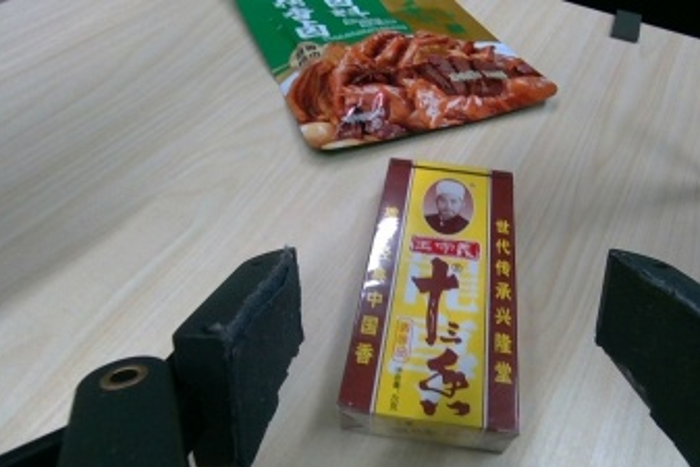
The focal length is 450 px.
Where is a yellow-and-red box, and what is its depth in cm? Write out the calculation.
Position in the image: (431, 368)
Edge pixels: (362, 291), (517, 313)
Size in the image = √((517 - 362)² + (313 - 291)²) = 157 px
Physical size ≈ 5.7 cm
Depth = focal length · physical size / size in the image = 450 · 5.7 / 157 = 16.3 cm
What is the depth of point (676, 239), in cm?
22.6
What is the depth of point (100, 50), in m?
0.292
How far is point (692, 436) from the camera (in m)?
0.070
